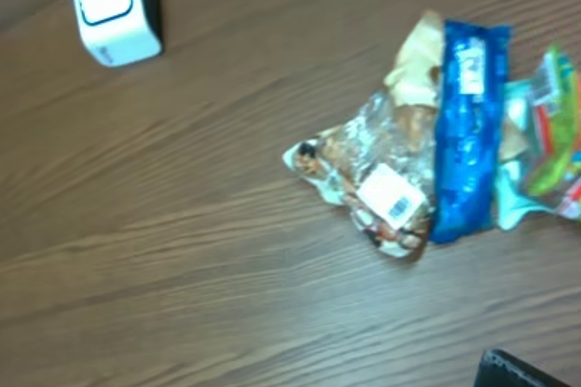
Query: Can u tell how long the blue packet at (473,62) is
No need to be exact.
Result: roughly 18 centimeters
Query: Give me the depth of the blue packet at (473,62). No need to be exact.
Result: roughly 41 centimeters
